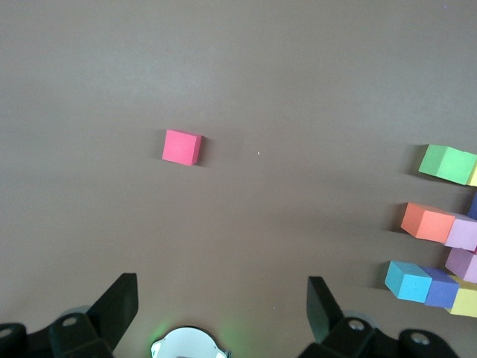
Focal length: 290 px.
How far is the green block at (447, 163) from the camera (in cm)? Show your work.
Physical size ≈ 5.8 cm
Edge pixels: (443, 178), (452, 148)
Size in pixels = √((452 - 443)² + (178 - 148)²) = 31 px
Depth = focal length · physical size / size in pixels = 290 · 5.8 / 31 = 54.3 cm
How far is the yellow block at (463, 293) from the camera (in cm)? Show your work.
Physical size ≈ 6.9 cm
Edge pixels: (461, 314), (465, 281)
Size in pixels = √((465 - 461)² + (314 - 281)²) = 33 px
Depth = focal length · physical size / size in pixels = 290 · 6.9 / 33 = 60.6 cm
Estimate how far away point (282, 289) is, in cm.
67.9
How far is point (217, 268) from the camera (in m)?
0.676
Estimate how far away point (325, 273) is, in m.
0.666
